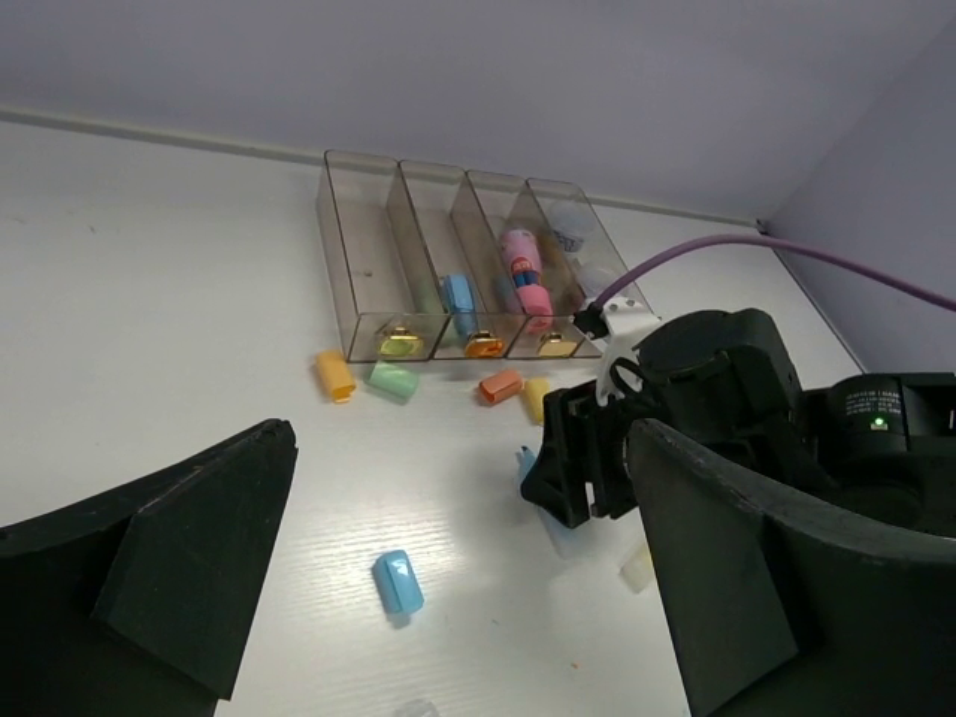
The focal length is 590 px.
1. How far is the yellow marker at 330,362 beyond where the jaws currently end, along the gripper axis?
Around 8.9 in forward.
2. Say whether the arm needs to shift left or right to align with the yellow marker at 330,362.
Left!
